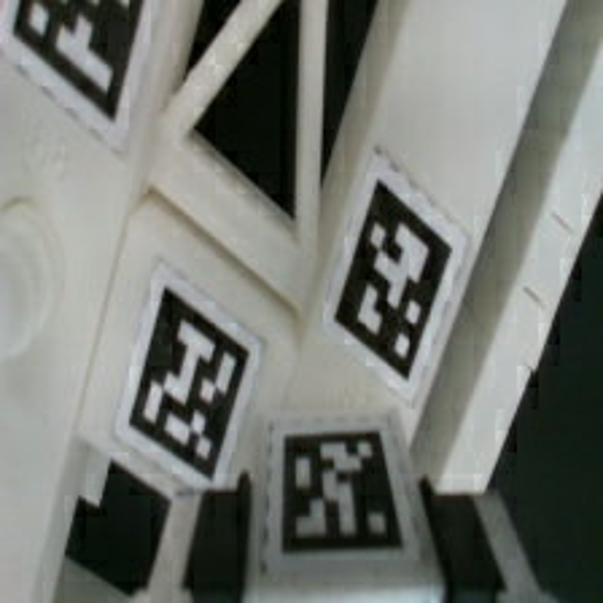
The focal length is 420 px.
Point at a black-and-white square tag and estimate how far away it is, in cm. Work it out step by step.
Position in the image: (192, 370)
Opposite edges: (133, 363), (250, 395)
Span in the image = √((250 - 133)² + (395 - 363)²) = 121 px
Actual span ≈ 2.6 cm
Distance from the camera = focal length · actual span / span in the image = 420 · 2.6 / 121 = 9.0 cm
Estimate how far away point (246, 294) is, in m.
0.097
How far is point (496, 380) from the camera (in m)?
0.181
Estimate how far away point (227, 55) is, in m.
0.094
